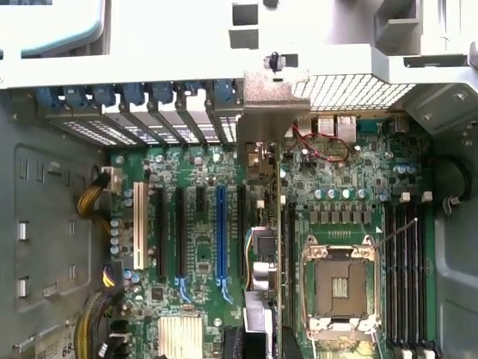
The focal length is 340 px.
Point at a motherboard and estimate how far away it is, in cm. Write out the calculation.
Location: (189, 206)
Edges: (112, 260), (432, 254)
Size in pixels = √((432 - 112)² + (260 - 254)²) = 320 px
Real size ≈ 31.9 cm
Distance from the camera = focal length · real size / size in pixels = 340 · 31.9 / 320 = 33.9 cm
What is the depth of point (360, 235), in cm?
33.2
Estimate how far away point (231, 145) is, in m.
0.34
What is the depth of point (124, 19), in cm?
37.2
